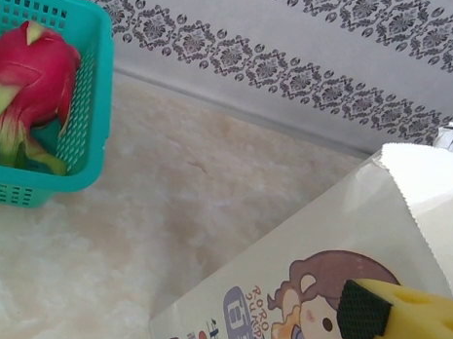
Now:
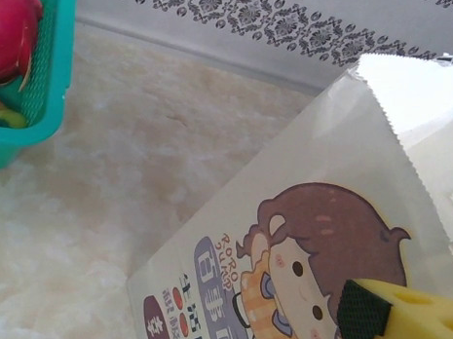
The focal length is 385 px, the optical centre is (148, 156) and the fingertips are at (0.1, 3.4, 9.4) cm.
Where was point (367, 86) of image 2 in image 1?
[389, 174]
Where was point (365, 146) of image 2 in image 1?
[388, 225]
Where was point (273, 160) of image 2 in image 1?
[304, 226]
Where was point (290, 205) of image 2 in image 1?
[321, 267]
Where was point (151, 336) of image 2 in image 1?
out of view
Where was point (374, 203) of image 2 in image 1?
[396, 274]
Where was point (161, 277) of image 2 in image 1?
[186, 320]
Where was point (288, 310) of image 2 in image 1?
out of view
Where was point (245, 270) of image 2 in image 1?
[276, 321]
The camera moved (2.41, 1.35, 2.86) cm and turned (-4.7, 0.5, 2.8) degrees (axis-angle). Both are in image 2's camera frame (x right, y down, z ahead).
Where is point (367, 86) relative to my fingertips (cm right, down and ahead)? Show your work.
Match in image 1: (389, 174)
Lens distortion: small
Without the rotation = (389, 174) rotated by (4.7, -0.5, -2.8) degrees = (384, 131)
Disparity in y = 131 - 86 = 45 px
Pixels from centre = 131 - 156 = -25 px
Depth = (focal length × move down - pixels from centre × move ahead) / disparity = (385 × 1.35 - (-25) × 2.86) / 45 = (519.75 - (-71.5)) / 45 = 591.25 / 45 = 13.1 cm
Right of the camera = (x - centre x) × depth / focal length = (367 - 148) × 13.1 / 385 = 7.5 cm
Down from the camera = (y - centre y) × depth / focal length = (86 - 156) × 13.1 / 385 = -2.4 cm
From the fingertips = (right, down, depth) - fingertips = (7.5, -2.4, 13.1) - (0.1, 3.4, 9.4) = (7.4, -5.8, 3.7) cm
Is that point where the fingertips would close? no
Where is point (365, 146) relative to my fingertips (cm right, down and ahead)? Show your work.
Match in image 1: (388, 225)
Lens distortion: small
Without the rotation = (388, 225) rotated by (4.7, -0.5, -2.8) degrees = (383, 181)
Disparity in y = 181 - 146 = 35 px
Pixels from centre = 181 - 156 = 25 px
Depth = (focal length × move down - pixels from centre × move ahead) / disparity = (385 × 1.35 - 25 × 2.86) / 35 = (519.75 - 71.5) / 35 = 448.25 / 35 = 12.8 cm
Right of the camera = (x - centre x) × depth / focal length = (365 - 148) × 12.8 / 385 = 7.2 cm
Down from the camera = (y - centre y) × depth / focal length = (146 - 156) × 12.8 / 385 = -0.3 cm
From the fingertips = (right, down, depth) - fingertips = (7.2, -0.3, 12.8) - (0.1, 3.4, 9.4) = (7.1, -3.7, 3.4) cm
Is that point where the fingertips would close? no
